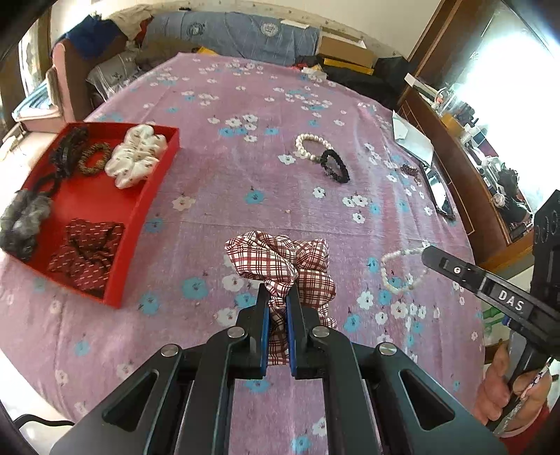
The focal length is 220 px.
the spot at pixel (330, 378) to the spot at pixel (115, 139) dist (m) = 0.38
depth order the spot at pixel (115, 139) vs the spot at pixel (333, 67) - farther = spot at pixel (333, 67)
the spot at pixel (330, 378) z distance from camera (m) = 0.06
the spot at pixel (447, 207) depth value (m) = 0.39
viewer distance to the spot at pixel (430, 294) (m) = 0.27
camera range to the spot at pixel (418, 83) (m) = 0.78
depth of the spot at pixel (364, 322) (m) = 0.22
